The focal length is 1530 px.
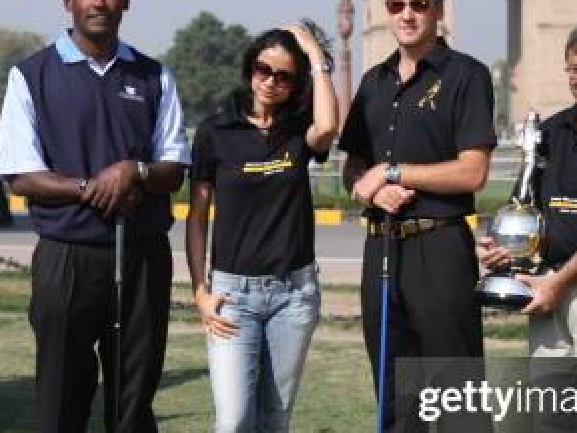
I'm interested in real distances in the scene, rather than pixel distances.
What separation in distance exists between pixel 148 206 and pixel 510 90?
51575mm

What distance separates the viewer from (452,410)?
18.9ft

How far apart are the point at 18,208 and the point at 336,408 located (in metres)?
23.1

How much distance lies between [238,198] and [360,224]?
1988cm

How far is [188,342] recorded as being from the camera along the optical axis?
11874mm

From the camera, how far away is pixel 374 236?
5.88 meters

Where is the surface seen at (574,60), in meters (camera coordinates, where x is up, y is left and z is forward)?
(0.55, -1.02, 5.46)

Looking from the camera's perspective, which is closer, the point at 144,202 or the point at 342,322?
the point at 144,202

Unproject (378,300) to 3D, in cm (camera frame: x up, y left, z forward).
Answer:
(-32, -35, 587)

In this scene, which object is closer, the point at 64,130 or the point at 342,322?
the point at 64,130

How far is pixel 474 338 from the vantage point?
19.0 feet

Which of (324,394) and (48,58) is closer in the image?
(48,58)

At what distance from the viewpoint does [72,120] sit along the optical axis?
5.59 m

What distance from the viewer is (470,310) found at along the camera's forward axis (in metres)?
5.73

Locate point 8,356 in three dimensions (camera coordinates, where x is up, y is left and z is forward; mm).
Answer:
(-1045, 2090, 11384)

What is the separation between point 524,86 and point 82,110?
49078 millimetres

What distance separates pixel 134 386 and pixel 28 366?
17.5ft

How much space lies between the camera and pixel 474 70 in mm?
5693

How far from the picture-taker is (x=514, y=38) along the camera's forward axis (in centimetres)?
5537

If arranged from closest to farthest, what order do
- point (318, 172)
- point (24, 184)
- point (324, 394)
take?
1. point (24, 184)
2. point (324, 394)
3. point (318, 172)

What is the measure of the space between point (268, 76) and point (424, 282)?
96 centimetres

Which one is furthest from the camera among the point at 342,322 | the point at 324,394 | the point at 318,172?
the point at 318,172

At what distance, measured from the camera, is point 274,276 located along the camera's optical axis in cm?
561
